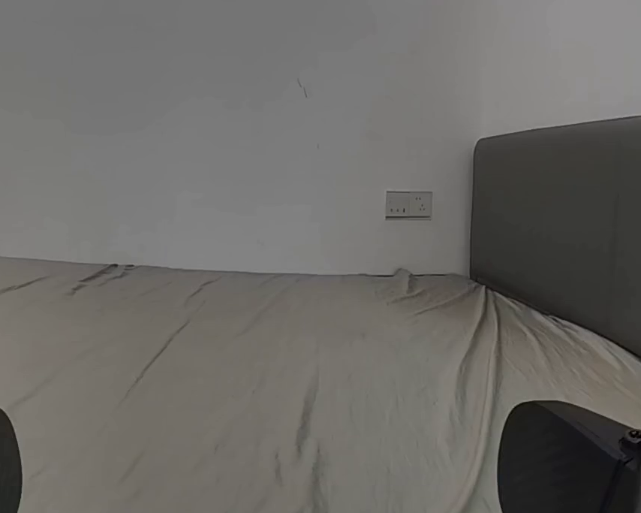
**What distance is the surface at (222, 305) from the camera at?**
1102 mm

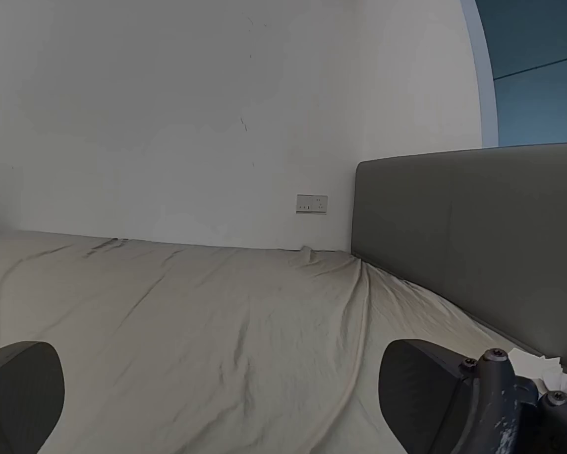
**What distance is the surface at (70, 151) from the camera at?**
1151 mm

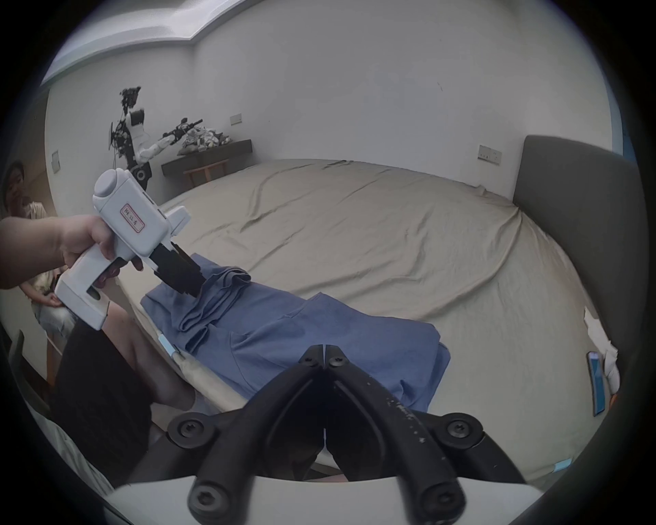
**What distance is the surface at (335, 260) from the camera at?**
380 mm

